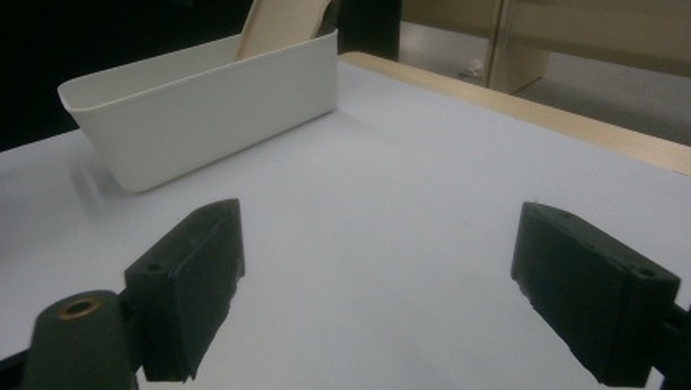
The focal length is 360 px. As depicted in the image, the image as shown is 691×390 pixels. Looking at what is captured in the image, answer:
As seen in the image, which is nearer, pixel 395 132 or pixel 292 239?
pixel 292 239

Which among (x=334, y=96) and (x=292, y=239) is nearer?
(x=292, y=239)

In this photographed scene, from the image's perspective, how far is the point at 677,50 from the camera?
1.248m

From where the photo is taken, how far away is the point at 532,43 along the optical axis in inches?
62.57

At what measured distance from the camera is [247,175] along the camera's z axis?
36.1cm

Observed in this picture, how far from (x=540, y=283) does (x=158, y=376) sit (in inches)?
3.43

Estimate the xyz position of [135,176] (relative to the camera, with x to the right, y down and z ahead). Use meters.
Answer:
(-0.197, -0.017, 0.334)

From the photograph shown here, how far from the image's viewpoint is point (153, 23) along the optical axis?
750 mm

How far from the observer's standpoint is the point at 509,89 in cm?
195.5

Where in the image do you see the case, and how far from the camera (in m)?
[280, 23], 0.438 m

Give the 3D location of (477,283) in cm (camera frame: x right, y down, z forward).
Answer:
(9.0, 6.1, 24.4)

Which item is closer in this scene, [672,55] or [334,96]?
[334,96]

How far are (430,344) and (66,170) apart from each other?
0.415 metres

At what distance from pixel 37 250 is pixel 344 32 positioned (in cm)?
119.8

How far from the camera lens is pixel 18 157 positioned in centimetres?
42.0

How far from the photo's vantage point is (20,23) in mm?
601

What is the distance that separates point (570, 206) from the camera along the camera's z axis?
0.294 m

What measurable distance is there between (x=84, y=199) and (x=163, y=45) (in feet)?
1.869

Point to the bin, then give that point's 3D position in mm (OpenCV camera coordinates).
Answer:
(211, 99), at (-129, -92, 343)
